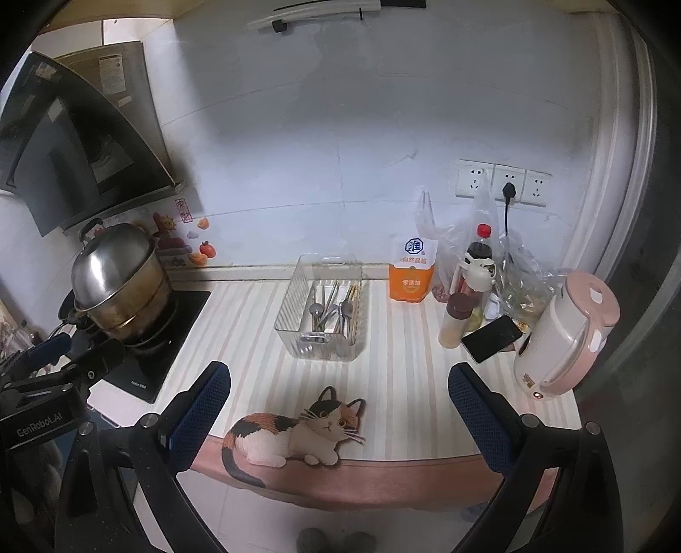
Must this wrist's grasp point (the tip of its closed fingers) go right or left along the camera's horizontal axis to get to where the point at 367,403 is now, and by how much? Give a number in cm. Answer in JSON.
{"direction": "right", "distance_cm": 5.4}

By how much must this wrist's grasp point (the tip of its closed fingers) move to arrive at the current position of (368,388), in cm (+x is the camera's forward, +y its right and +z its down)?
(37.2, 5.9, 16.1)

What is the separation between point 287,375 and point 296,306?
0.165 metres

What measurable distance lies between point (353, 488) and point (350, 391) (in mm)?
199

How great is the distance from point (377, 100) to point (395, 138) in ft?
0.297

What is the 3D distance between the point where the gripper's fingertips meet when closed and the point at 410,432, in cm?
39.0

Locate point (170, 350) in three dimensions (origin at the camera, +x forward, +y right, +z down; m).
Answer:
(0.601, -0.460, 0.167)

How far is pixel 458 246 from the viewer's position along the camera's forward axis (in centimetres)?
56.8

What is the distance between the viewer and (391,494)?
1.105ft

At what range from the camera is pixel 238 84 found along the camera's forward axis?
406mm

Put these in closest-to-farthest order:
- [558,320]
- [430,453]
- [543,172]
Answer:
1. [558,320]
2. [430,453]
3. [543,172]

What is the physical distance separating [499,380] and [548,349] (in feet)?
0.482

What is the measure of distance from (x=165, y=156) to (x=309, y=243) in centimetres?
47.0

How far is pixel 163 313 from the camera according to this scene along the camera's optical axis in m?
0.597

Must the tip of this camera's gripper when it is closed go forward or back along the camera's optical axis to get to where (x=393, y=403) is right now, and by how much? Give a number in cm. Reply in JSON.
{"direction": "forward", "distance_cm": 34.0}

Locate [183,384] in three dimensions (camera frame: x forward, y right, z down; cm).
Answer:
(52.9, -37.6, 23.0)

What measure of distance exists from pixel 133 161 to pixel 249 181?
1.031 ft

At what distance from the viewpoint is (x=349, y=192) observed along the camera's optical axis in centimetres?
57.4

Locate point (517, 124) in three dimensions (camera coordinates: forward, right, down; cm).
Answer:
(38.3, 38.5, -35.5)

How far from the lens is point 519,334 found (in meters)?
0.522

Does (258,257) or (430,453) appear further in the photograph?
(258,257)

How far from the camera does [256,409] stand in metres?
0.482

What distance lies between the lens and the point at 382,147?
1.611 ft

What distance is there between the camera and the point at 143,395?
0.495 m

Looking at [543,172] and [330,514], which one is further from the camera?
[543,172]

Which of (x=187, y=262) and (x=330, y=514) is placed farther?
(x=187, y=262)

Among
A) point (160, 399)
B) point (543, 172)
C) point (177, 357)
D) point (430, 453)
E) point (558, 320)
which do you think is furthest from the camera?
point (177, 357)
